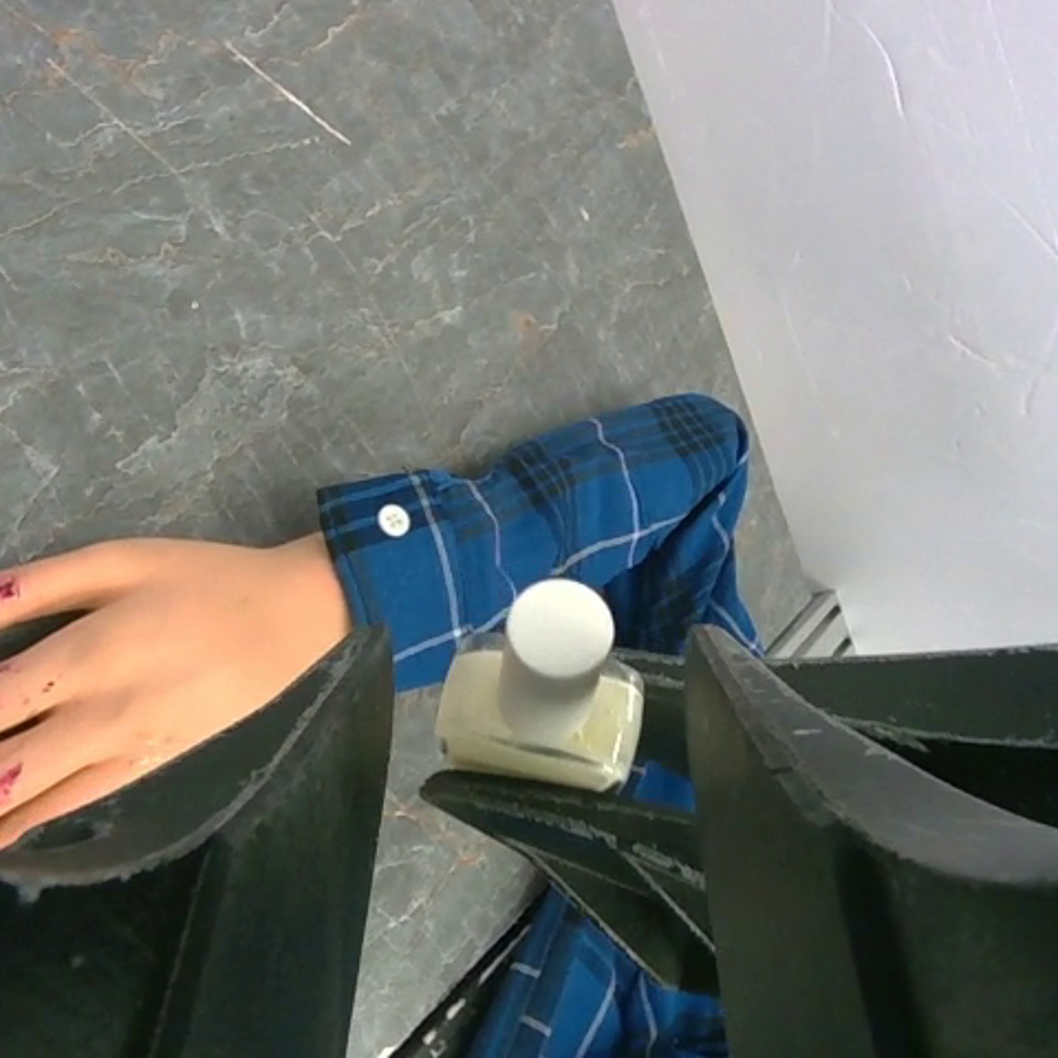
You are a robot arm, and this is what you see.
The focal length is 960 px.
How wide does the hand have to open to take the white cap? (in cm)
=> 1.6 cm.
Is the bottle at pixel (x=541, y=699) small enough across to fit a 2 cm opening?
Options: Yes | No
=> No
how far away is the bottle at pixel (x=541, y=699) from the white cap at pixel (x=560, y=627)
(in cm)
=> 1.9 cm.
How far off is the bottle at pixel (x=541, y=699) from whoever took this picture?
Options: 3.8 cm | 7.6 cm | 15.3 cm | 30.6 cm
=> 15.3 cm
